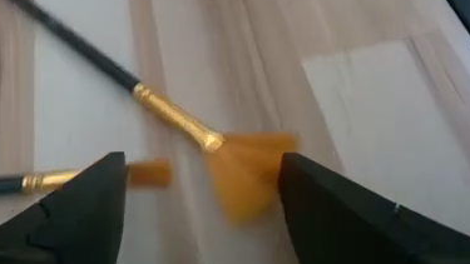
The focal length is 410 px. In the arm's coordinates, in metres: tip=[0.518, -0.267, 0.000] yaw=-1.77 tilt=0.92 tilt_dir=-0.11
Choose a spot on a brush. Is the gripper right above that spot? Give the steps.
Brush: at (242, 154)
Going straight down, the gripper lands at: (215, 177)
Error right in the image ≈ 0.008 m
Error up in the image ≈ 0.007 m
Image right, in the arm's axes = (cos(yaw), sin(yaw)) = (cos(-1.77), sin(-1.77)) = (-0.198, -0.980)
Image up, in the arm's axes = (-sin(yaw), cos(yaw)) = (0.980, -0.198)
Move = error right × image right + error up × image up = 0.008 × (-0.198, -0.980) + 0.007 × (0.980, -0.198) = (0.005, -0.009) m
Goal = tip + move = (0.518, -0.267) + (0.005, -0.009) = (0.523, -0.276) m
Length of the move = √(0.005² + (-0.009)²) = 0.010 m
Lined up (within 0.02 m)? 0.010 < 0.02, so yes
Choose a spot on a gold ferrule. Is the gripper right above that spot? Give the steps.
Gold ferrule: at (156, 103)
Going straight down, the gripper lands at: (215, 177)
Error right in the image ≈ -0.017 m
Error up in the image ≈ 0.024 m
Image right, in the arm's axes = (cos(yaw), sin(yaw)) = (cos(-1.77), sin(-1.77)) = (-0.198, -0.980)
Image up, in the arm's axes = (-sin(yaw), cos(yaw)) = (0.980, -0.198)
Move = error right × image right + error up × image up = -0.017 × (-0.198, -0.980) + 0.024 × (0.980, -0.198) = (0.027, 0.012) m
Goal = tip + move = (0.518, -0.267) + (0.027, 0.012) = (0.545, -0.255) m
Length of the move = √(0.027² + 0.012²) = 0.030 m
Lined up (within 0.02 m)? 0.030 ≥ 0.02, so no
